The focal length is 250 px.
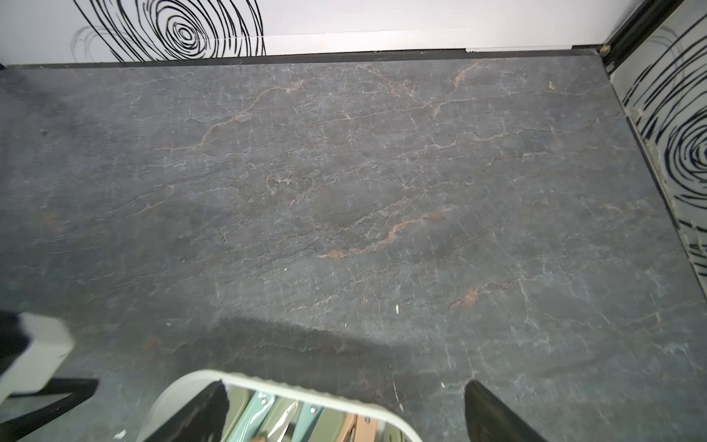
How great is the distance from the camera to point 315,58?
0.446 metres

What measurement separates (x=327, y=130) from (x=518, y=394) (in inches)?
15.14

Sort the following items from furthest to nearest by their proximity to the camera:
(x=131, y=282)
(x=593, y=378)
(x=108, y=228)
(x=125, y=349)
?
(x=108, y=228), (x=131, y=282), (x=125, y=349), (x=593, y=378)

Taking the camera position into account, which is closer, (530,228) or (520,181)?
(530,228)

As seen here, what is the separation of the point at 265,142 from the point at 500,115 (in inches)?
14.27

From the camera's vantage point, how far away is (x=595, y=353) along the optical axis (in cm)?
26.2

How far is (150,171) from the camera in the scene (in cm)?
38.0

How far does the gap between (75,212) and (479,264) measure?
56.6 centimetres

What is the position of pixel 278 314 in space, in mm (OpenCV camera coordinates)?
(-81, 105, 295)

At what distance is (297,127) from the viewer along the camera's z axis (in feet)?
1.286

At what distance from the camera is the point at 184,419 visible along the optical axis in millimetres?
69

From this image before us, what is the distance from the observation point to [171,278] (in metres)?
0.319

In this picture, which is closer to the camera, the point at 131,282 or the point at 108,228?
the point at 131,282

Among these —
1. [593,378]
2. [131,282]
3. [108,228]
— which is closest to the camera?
[593,378]

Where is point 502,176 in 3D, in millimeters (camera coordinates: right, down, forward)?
(215, -56, 340)

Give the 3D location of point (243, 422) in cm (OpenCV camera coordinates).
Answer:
(-9.8, 18.0, 23.6)

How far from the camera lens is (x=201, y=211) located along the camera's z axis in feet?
1.150

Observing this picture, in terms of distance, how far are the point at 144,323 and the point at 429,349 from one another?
339 millimetres

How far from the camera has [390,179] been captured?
350 mm

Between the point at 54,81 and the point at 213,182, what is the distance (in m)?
0.412

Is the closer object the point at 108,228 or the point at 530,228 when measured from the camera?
the point at 530,228

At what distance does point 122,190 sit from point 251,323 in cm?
28.3

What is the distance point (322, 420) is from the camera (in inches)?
9.43
